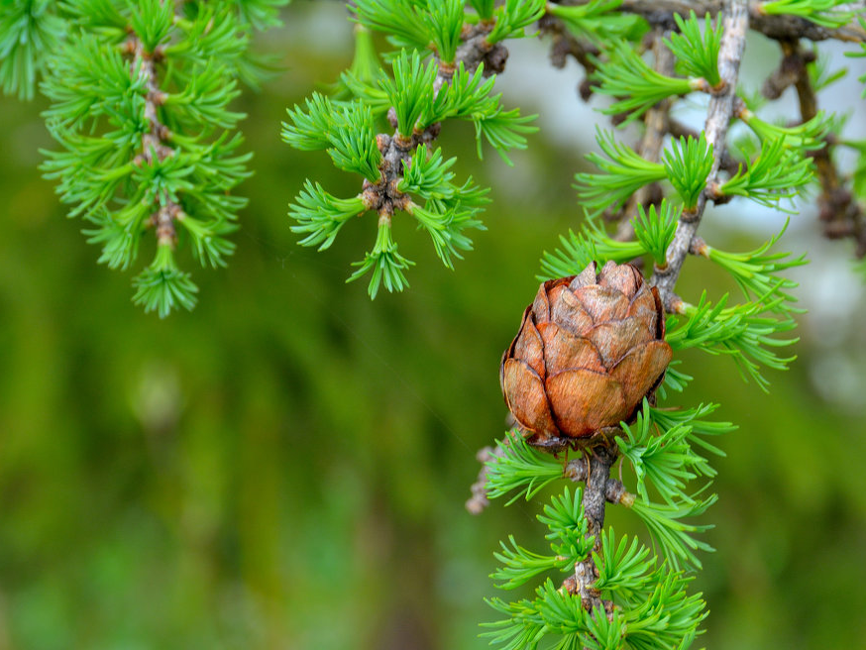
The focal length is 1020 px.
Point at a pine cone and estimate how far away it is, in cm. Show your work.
Pixel: (585, 355)
Endpoints: (527, 440), (641, 275)
Span in pixels = √((641 - 527)² + (440 - 275)²) = 201 px
Physical span ≈ 3.0 cm
Distance = focal length × physical span / span in pixels = 1020 × 3.0 / 201 = 15.2 cm
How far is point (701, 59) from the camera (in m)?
0.169
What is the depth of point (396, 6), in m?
0.165
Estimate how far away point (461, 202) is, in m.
0.162
